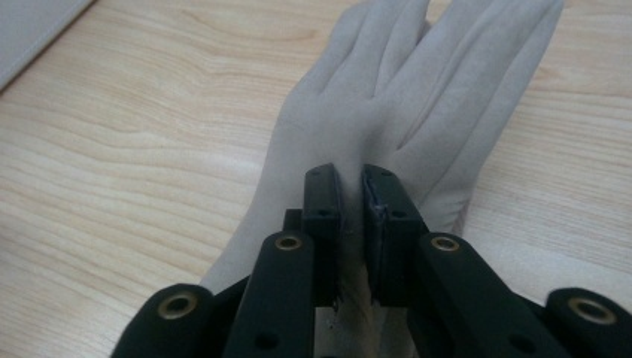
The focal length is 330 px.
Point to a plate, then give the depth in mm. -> This photo doesn't show any plate.
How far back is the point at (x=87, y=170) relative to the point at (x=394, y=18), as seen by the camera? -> 24 millimetres behind.
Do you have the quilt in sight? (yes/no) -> No
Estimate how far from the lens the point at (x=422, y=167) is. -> Roughly 103 millimetres.
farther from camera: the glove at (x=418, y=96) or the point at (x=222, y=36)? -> The point at (x=222, y=36) sits farther back.
